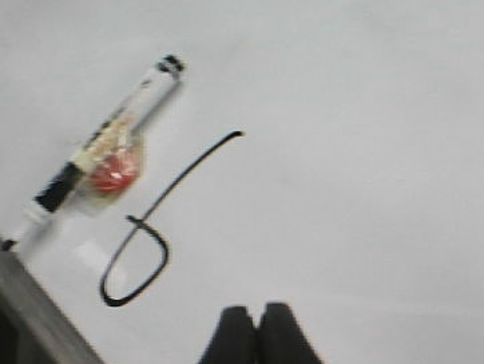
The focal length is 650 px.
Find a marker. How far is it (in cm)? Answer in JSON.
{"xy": [163, 78], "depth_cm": 38.3}
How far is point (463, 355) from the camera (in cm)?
30.4
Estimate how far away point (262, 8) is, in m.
0.40
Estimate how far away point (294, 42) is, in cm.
38.3
